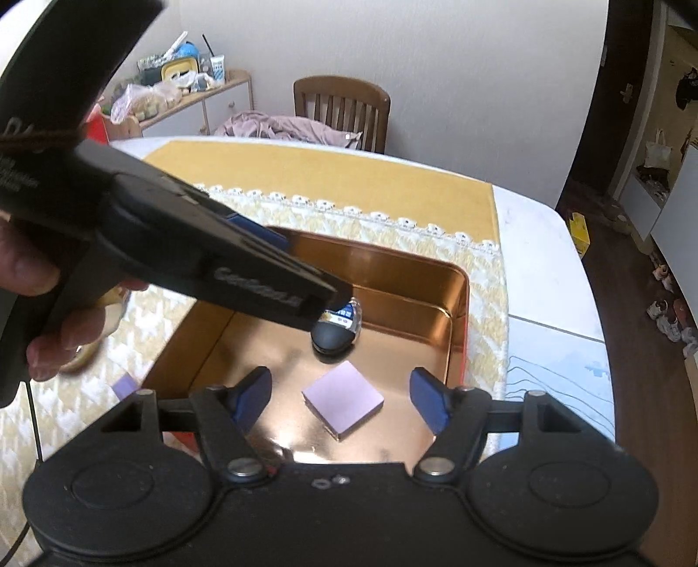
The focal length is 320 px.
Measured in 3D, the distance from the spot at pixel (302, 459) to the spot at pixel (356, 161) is 0.448 m.
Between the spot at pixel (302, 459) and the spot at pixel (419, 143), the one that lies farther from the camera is the spot at pixel (419, 143).
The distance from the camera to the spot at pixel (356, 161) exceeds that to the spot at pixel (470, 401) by 0.411 m.
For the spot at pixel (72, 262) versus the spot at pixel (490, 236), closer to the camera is the spot at pixel (72, 262).
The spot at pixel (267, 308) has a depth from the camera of 0.105 m.
